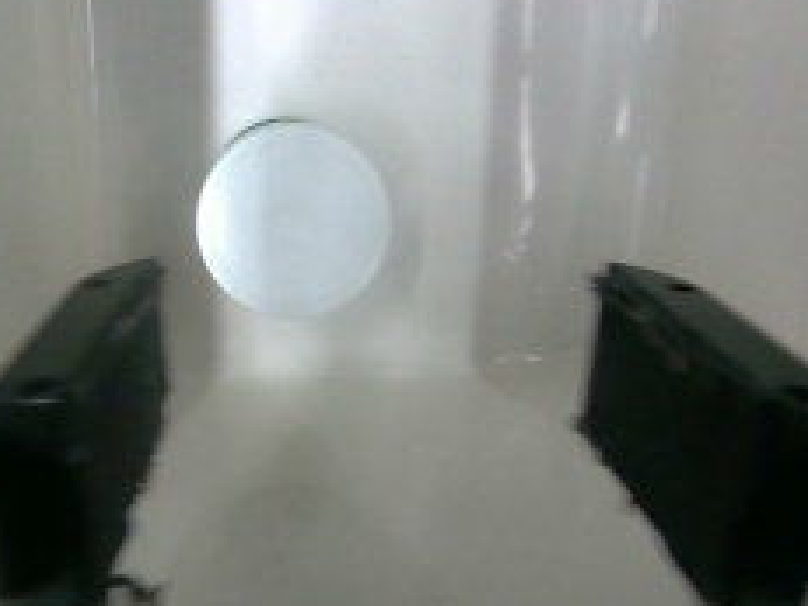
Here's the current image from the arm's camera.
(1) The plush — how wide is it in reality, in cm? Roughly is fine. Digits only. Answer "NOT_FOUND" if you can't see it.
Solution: NOT_FOUND
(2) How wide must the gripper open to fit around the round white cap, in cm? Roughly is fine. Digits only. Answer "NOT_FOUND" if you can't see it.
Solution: 4
